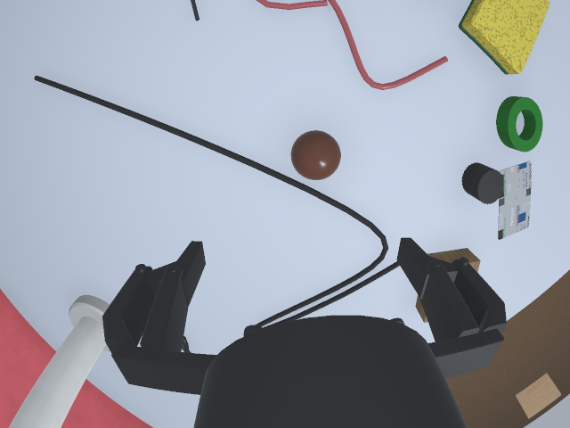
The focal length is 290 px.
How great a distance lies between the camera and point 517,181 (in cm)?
24.9

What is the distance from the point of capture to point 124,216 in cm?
26.9

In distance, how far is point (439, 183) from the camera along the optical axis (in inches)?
9.99

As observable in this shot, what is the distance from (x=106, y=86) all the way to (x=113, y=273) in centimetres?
20.8

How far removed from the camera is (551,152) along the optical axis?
235 millimetres

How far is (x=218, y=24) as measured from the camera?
20.3 cm

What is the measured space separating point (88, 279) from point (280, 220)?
0.845 ft

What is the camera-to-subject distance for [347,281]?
28.9cm

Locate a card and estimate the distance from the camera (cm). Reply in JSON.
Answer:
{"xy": [515, 200], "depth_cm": 25.8}

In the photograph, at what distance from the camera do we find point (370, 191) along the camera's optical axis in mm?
258

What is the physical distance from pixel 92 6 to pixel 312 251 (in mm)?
334

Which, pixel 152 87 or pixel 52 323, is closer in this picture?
pixel 152 87

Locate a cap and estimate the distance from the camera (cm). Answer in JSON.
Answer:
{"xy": [483, 183], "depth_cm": 22.2}

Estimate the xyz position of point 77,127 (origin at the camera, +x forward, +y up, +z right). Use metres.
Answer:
(0.233, 0.088, -0.209)

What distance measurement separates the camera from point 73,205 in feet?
0.868

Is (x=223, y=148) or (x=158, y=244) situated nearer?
(x=223, y=148)

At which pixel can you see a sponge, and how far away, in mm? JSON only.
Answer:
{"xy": [505, 29], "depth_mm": 171}

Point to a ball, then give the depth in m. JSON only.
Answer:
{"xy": [315, 155], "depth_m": 0.207}

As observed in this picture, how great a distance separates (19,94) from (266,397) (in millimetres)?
386

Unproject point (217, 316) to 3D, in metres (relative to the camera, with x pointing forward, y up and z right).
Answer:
(0.315, -0.118, -0.078)

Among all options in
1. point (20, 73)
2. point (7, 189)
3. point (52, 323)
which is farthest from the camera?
point (52, 323)
